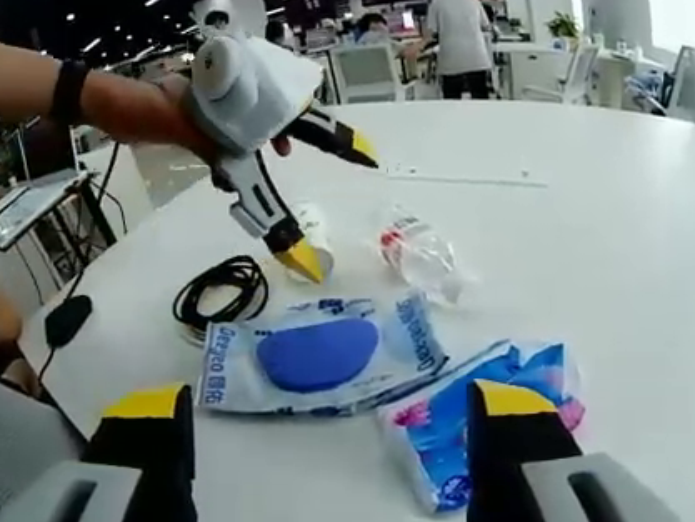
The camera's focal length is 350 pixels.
(1) Along the camera's optical axis, how much farther is the point at [319, 199] than the point at [254, 374]?
Solution: Roughly 27.3 cm farther from the camera.
(2) Along the camera's optical axis, how much farther is the point at [299, 187] than the point at [332, 286]?
Solution: Roughly 23.6 cm farther from the camera.
(3) Along the camera's optical axis, how much farther is the point at [150, 244] than the point at [365, 356]?
Solution: Roughly 26.6 cm farther from the camera.
(4) What depth does the camera see the point at [549, 262] at?
Solution: 34.5 cm from the camera.
